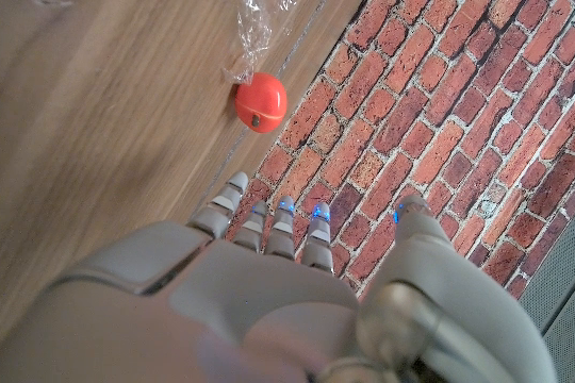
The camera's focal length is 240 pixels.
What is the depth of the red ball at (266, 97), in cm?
24.9
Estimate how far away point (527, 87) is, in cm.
65.4
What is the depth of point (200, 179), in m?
0.312
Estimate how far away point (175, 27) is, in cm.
14.2
